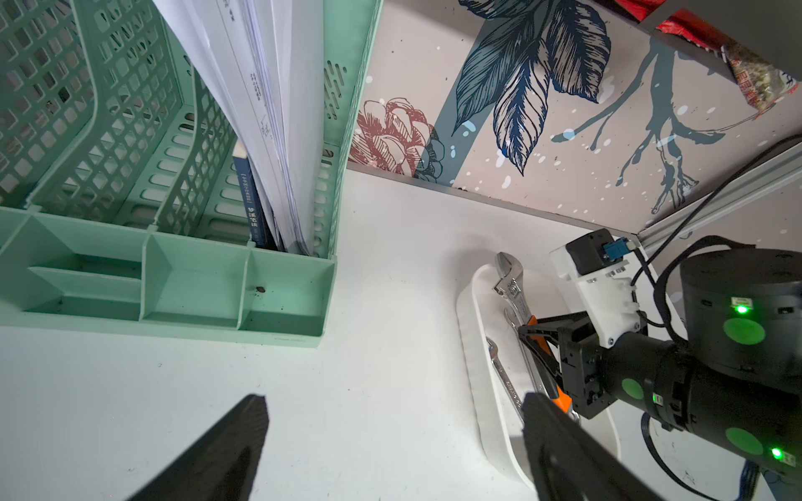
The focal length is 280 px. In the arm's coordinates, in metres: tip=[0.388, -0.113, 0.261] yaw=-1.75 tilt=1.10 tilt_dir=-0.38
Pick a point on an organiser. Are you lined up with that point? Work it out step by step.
Organiser: at (129, 253)
Where the gripper would land, going straight down: (311, 433)
Offset right in the picture ≈ -0.198 m
Offset up in the picture ≈ 0.136 m
Picture right, in the arm's axes = (cos(yaw), sin(yaw)) = (cos(-1.75), sin(-1.75)) = (-0.178, -0.984)
Picture up, in the arm's axes = (-sin(yaw), cos(yaw)) = (0.984, -0.178)
Move = offset right · picture right + offset up · picture up = -0.198 · (-0.178, -0.984) + 0.136 · (0.984, -0.178) = (0.169, 0.171) m
New position = tip + move = (0.388, -0.113) + (0.169, 0.171) = (0.557, 0.058) m
Length of the move = √(0.169² + 0.171²) = 0.240 m
Lined up (within 0.02 m)? 0.240 ≥ 0.02, so no
